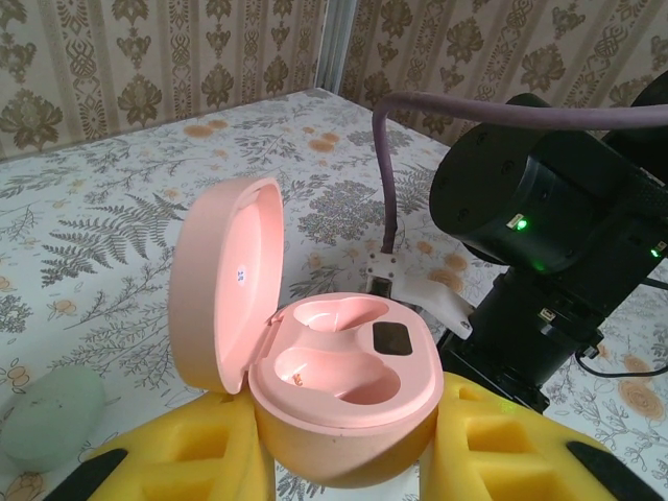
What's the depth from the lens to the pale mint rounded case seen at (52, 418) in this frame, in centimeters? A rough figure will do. 23 centimeters
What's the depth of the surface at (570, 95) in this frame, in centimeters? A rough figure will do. 64 centimeters
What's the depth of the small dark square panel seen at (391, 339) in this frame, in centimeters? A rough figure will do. 9 centimeters
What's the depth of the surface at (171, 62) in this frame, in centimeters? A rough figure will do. 59 centimeters
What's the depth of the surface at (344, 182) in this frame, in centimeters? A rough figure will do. 56 centimeters
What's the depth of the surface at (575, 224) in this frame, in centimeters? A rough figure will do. 18 centimeters
